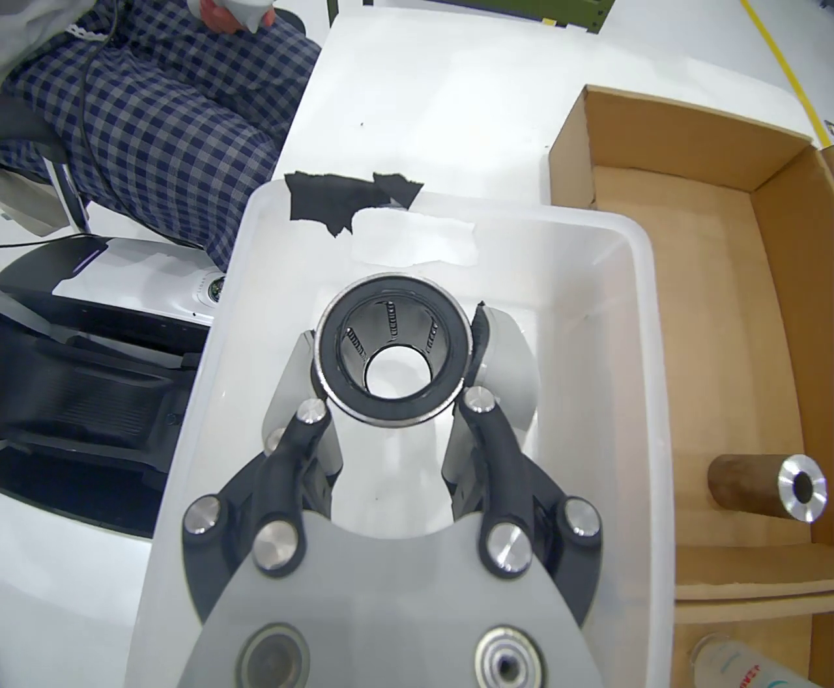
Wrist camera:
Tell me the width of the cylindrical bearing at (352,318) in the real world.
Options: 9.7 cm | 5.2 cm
5.2 cm
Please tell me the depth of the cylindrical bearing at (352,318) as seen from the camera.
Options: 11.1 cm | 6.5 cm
11.1 cm
